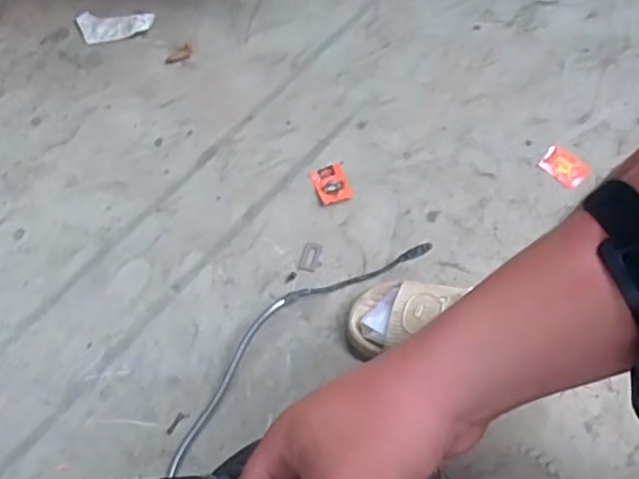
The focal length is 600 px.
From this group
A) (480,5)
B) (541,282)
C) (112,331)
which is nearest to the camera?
(541,282)

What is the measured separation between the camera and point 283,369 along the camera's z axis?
0.82m

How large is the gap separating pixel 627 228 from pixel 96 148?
0.92m

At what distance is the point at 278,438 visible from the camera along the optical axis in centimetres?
28.8

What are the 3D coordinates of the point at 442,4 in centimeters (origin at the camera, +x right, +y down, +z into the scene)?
(22.6, -43.0, 109.9)

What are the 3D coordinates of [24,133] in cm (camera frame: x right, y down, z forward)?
(-49.4, -17.8, 103.7)

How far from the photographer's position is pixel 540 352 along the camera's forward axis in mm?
259

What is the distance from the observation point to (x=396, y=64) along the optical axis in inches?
40.87

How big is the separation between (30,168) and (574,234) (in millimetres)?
946

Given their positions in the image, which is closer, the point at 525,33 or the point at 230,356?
the point at 230,356

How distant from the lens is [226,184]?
954 millimetres

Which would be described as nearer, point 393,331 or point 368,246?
point 393,331

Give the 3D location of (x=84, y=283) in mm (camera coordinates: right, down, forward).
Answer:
(-336, 64, 881)

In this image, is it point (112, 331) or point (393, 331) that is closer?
point (393, 331)

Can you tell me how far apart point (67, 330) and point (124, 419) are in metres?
0.16

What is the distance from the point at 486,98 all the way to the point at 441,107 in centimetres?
7.8

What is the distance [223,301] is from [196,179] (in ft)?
0.69

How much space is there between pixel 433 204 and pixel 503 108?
0.711ft

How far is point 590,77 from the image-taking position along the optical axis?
1.00 metres

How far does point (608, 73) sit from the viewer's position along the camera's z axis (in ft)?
3.30

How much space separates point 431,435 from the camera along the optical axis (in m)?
0.26

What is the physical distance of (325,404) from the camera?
0.924 ft

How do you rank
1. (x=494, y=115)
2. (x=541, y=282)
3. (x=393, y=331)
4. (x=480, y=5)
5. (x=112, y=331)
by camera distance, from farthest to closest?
(x=480, y=5), (x=494, y=115), (x=112, y=331), (x=393, y=331), (x=541, y=282)
